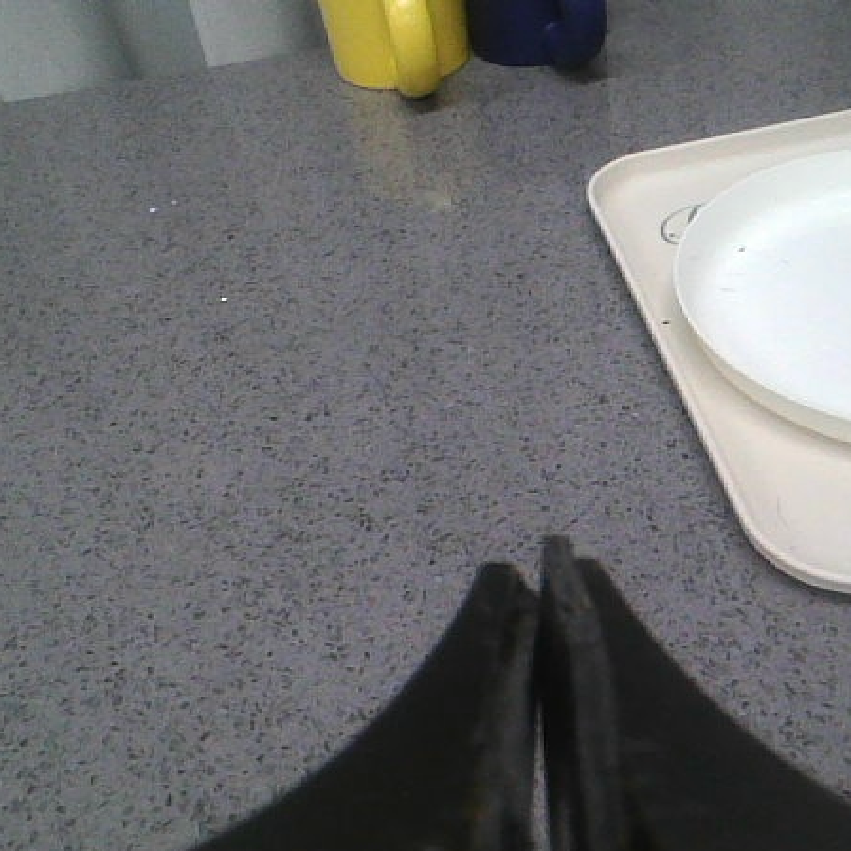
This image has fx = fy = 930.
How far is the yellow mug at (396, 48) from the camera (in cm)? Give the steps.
Actual span ≈ 8.2 cm
Opposite edges: (332, 48), (467, 48)
Span in pixels = 467 - 332 = 135 px
Depth = focal length · actual span / span in pixels = 930 · 8.2 / 135 = 56.5 cm
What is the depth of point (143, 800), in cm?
25.4
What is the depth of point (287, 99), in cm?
57.7
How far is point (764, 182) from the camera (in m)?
0.419
